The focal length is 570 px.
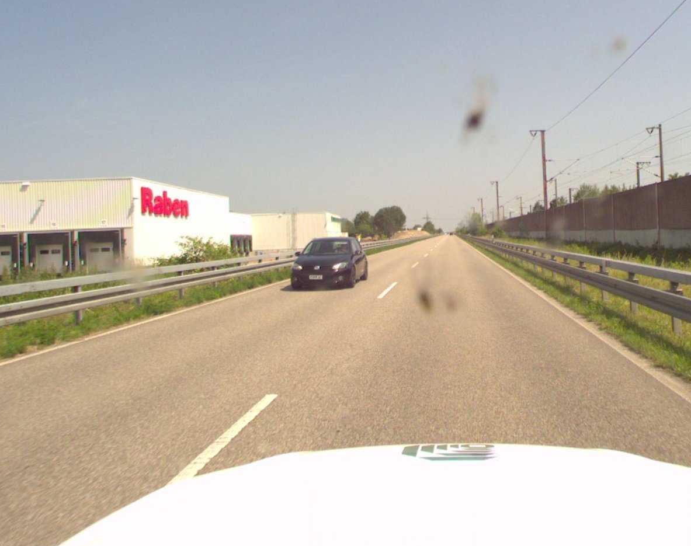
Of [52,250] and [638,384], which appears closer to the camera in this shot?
[638,384]

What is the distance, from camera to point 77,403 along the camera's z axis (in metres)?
5.87

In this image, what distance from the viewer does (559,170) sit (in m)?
56.0

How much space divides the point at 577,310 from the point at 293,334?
5.05 meters

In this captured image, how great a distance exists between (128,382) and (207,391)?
1.12m

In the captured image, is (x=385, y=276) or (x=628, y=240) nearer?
(x=385, y=276)

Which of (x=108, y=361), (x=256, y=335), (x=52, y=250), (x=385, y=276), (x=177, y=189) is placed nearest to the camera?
(x=108, y=361)

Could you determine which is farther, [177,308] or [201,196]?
[201,196]

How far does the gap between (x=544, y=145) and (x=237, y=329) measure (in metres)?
53.5

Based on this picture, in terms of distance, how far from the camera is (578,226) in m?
42.1

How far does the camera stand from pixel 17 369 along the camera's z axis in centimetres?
771

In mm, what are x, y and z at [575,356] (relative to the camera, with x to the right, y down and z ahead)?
(2827, 1013, 6619)

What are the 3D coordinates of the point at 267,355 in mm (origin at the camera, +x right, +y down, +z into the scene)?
(-901, 1018, 7541)

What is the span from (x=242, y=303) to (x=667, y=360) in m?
9.85

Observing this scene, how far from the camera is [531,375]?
19.3 feet

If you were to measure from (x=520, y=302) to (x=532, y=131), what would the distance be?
49.8m

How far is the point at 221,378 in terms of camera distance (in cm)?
651

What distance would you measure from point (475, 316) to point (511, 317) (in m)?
0.68

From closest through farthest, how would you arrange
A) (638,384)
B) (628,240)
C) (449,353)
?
(638,384) < (449,353) < (628,240)

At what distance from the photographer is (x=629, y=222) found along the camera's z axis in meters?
29.4

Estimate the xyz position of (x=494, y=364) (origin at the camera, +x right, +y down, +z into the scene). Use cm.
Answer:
(174, 103, 638)

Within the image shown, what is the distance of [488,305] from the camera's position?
11.6 metres

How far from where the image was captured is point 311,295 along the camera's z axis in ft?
48.0
